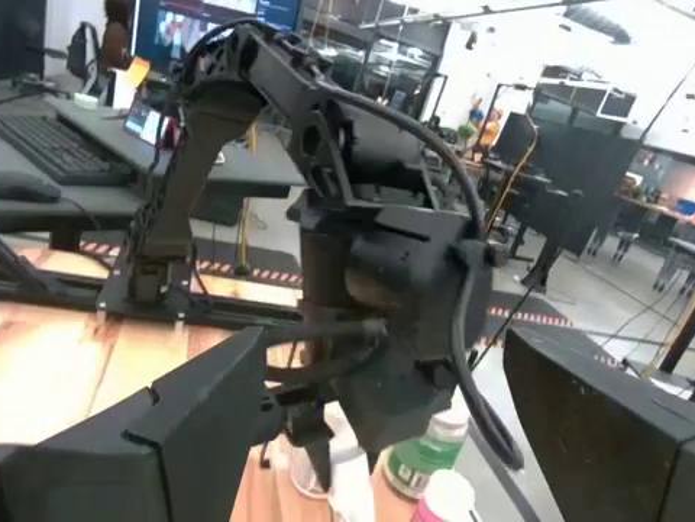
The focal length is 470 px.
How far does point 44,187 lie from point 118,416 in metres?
0.91

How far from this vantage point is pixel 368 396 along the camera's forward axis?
26.6cm

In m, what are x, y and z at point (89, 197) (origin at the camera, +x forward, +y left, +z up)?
(0.883, 0.492, 0.120)

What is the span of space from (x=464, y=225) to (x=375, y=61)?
5.12 m

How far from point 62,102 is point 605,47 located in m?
4.96

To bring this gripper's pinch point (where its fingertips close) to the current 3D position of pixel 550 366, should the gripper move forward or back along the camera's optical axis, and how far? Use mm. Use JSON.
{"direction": "back", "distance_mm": 24}

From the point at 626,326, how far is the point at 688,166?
6.491 feet

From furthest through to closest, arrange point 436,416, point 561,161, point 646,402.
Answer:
point 561,161 > point 436,416 > point 646,402

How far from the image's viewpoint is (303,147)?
0.28 m

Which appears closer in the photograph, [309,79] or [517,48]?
[309,79]

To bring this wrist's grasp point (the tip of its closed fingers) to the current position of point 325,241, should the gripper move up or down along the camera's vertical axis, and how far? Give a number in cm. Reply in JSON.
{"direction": "up", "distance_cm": 3.1}

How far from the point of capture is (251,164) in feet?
3.96

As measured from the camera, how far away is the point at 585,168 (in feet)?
12.94

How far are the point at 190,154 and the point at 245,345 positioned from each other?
489 mm

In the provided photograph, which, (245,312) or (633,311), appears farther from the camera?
(633,311)

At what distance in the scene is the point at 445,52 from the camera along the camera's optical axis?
15.786ft

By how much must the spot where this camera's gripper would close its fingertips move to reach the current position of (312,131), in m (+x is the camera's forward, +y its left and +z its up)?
(0.172, 0.032, 0.097)

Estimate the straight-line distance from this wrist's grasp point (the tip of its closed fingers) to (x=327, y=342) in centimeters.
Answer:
18.4

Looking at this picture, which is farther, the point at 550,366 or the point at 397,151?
the point at 397,151

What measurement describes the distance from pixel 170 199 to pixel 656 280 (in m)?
5.24

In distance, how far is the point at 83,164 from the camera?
3.140 ft

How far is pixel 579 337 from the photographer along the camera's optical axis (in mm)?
3322

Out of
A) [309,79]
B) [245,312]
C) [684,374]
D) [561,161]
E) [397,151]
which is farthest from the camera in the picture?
[561,161]

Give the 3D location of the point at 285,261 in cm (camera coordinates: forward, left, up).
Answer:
(313.7, 41.3, -0.6)

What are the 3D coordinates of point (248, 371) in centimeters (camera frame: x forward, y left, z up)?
(8.9, 1.9, -2.1)

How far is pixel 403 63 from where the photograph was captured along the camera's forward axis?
192.39 inches

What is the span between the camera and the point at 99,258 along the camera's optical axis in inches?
31.37
